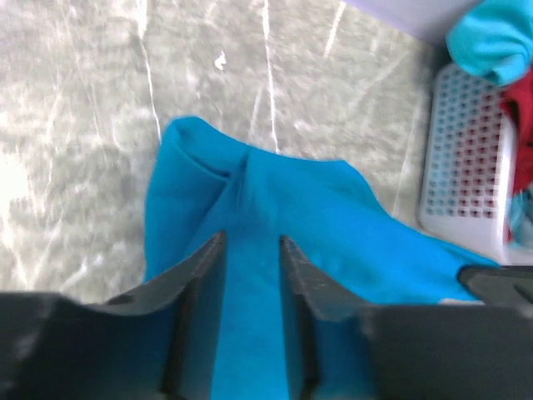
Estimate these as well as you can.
### Is the cloth at column 213, row 183 beyond where the jaws end up after a 14 cm advance along their pointing direction? Reply YES or NO.
NO

### How far the fingers are from the basket at column 469, row 172?
27.2 cm

### Estimate how far the cloth at column 213, row 183 sits to the left or right of the gripper tips.
left 3.1 cm

